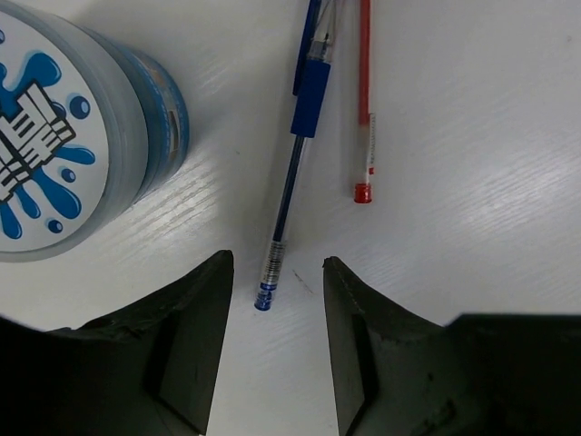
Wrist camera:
Point <157, 180> or point <4, 229>, farther from camera? Answer in a sentence.
It would be point <157, 180>.
What distance is point <238, 249> from the camera at, in mm? Tell me briefly.
Around 169 millimeters.
quick check: point <352, 377> or point <251, 132> closer to cam? Answer in a sentence.
That's point <352, 377>.
Say the depth of point <254, 224>. Give it in mm. Tell me briefly.
Looks like 165 millimeters.
